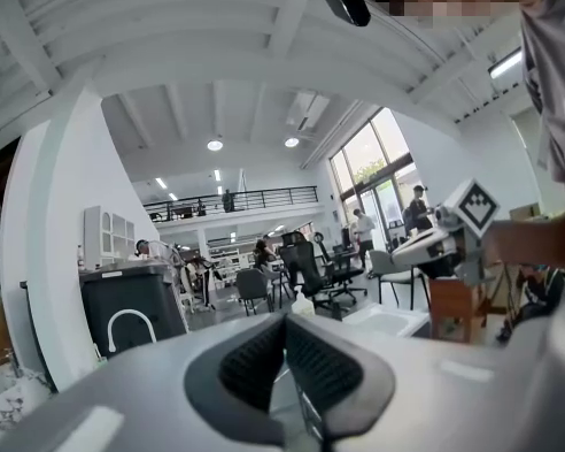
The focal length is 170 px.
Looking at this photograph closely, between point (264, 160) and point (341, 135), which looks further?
point (264, 160)

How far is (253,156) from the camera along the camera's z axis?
7.001 meters

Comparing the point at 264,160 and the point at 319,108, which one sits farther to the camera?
the point at 264,160

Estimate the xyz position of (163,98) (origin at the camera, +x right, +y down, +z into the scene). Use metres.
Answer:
(-3.785, -4.102, 4.142)

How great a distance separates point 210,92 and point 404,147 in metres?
6.150

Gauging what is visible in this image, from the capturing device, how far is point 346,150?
6.361 m

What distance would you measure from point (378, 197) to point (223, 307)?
565.8 centimetres

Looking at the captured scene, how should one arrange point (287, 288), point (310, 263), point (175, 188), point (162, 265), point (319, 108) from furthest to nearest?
point (175, 188) > point (319, 108) > point (287, 288) > point (310, 263) > point (162, 265)

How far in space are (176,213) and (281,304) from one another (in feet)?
18.432

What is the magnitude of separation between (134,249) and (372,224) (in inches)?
201.32

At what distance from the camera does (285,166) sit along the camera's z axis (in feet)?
24.797

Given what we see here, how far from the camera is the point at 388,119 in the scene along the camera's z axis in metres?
4.275

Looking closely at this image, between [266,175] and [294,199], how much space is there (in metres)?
1.596

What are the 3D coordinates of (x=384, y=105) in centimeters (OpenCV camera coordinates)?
(126.0, -149.4, 171.7)

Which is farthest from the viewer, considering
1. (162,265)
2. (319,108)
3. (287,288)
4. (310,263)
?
(319,108)

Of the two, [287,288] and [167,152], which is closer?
[287,288]

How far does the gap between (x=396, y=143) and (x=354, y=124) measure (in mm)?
1599

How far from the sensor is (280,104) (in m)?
5.321

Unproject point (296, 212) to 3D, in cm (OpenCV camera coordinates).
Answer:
(61.3, -58.8, 733.4)

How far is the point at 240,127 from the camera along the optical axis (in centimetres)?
612.0

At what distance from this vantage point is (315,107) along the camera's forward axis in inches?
195.93

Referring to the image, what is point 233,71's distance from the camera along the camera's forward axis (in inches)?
43.04

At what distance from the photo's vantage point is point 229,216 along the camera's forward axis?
646.4 centimetres
